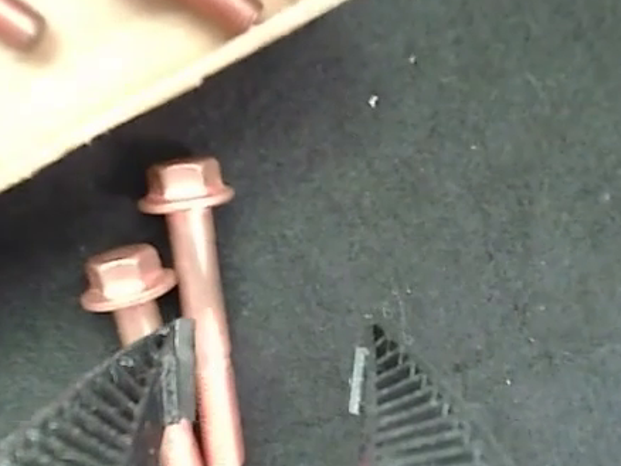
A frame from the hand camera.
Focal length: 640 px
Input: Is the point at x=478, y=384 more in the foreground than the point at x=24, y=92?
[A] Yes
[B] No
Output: [B]
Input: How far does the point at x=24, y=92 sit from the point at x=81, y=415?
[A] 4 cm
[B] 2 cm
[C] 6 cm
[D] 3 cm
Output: [C]
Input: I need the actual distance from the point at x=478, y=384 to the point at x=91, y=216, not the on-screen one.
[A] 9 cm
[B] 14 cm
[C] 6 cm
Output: [A]
